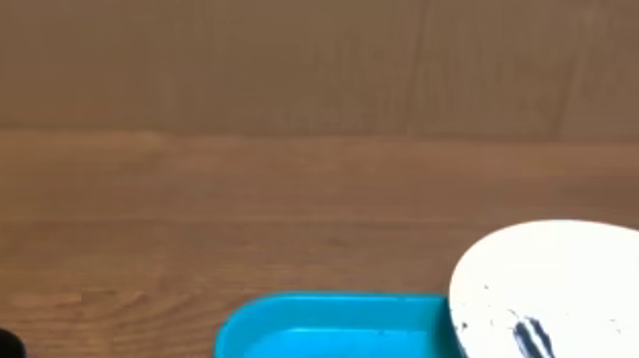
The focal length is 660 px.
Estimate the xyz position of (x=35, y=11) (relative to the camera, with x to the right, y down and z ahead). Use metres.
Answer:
(-0.240, -0.142, 0.543)

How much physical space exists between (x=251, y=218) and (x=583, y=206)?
0.853 feet

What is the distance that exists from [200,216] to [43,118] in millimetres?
215

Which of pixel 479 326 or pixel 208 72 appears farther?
pixel 208 72

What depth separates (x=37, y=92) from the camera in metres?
0.57

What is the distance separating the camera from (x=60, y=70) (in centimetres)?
56.8

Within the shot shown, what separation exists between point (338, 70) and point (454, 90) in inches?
4.30

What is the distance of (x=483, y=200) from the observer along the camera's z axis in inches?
21.06

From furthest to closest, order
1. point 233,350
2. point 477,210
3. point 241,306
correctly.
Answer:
point 477,210, point 241,306, point 233,350

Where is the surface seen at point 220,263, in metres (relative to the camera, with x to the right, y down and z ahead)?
(-0.065, 0.055, 0.425)

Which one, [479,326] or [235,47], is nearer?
[479,326]

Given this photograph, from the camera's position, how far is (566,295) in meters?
0.40

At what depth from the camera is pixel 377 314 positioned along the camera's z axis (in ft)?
1.23

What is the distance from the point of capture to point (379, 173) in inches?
22.13

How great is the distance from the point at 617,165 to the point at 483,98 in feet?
0.43

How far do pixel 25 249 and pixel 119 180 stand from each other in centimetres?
11.5

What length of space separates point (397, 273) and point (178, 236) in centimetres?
15.0

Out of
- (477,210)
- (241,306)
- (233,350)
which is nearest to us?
(233,350)

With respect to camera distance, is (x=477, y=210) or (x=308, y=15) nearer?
(x=477, y=210)

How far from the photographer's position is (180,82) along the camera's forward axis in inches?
23.13

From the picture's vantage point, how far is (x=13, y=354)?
0.933ft

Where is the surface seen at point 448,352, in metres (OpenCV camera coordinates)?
(0.069, 0.094, 0.361)

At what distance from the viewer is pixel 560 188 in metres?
0.56
